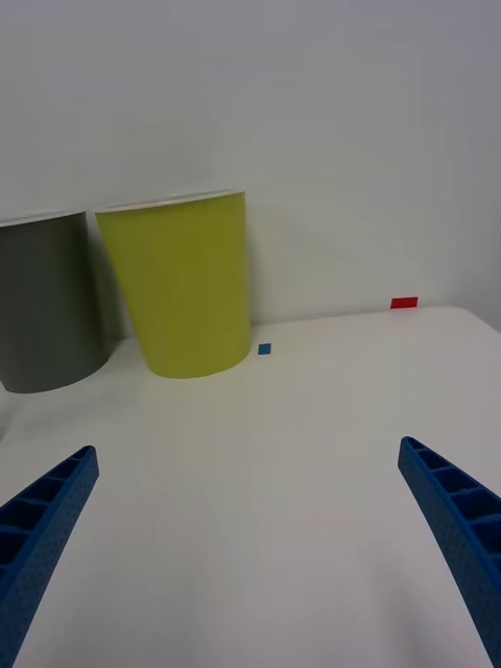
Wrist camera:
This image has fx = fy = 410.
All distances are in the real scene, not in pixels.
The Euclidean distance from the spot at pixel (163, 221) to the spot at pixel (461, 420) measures 38 centimetres.
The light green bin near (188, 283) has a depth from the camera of 50 centimetres.
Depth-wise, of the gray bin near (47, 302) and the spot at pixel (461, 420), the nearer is the spot at pixel (461, 420).
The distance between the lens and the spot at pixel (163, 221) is 46 centimetres.
